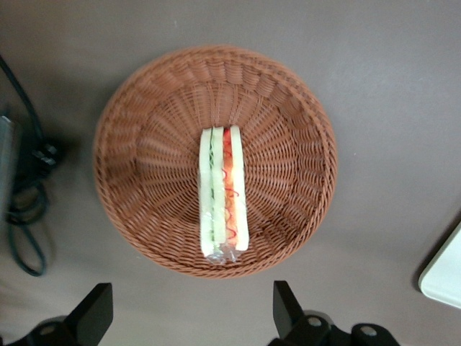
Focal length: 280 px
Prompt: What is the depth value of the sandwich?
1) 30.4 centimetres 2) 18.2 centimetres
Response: 1

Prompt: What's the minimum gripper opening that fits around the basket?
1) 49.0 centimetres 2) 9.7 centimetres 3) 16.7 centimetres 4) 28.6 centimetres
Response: 4

